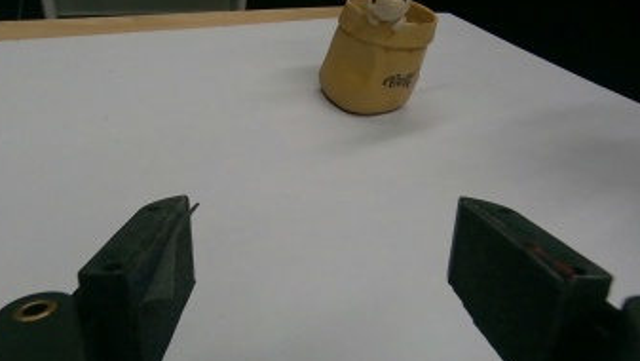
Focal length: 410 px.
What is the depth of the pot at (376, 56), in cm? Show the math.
Real span ≈ 7.5 cm
Edge pixels: (336, 29), (421, 61)
Apparent span = √((421 − 336)² + (61 − 29)²) = 91 px
Depth = focal length × real span / apparent span = 410 × 7.5 / 91 = 33.8 cm
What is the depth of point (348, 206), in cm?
26.6
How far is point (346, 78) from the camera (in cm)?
34.0
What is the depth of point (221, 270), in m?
0.212
